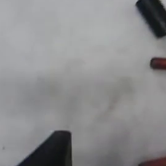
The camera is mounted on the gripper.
<question>How far away does the spot at pixel (150,8) sit from the point where this was shot? Reply in plain English.</question>
<answer>It's 8.9 inches away.</answer>
<question>what's the real distance the spot at pixel (165,54) to the spot at pixel (146,71)
Reply in plain English.</question>
<answer>Close to 0.9 inches.</answer>
<question>What depth does the camera see the spot at pixel (55,141) at? Reply in plain English.</question>
<answer>4.2 inches or so.</answer>
<question>Tell me the distance between the spot at pixel (150,8) and the spot at pixel (136,75). Reply in plain English.</question>
<answer>Roughly 2.1 inches in a straight line.</answer>
<question>Looking at this photo, what's the depth of the spot at pixel (86,2)? Reply in plain English.</question>
<answer>It's roughly 9.1 inches from the lens.</answer>
<question>Tell me the distance from the viewpoint to the spot at pixel (136,75). Reply in plain English.</question>
<answer>Approximately 8.8 inches.</answer>
<question>Let me know the depth of the spot at pixel (146,71). Reply in plain English.</question>
<answer>8.9 inches or so.</answer>
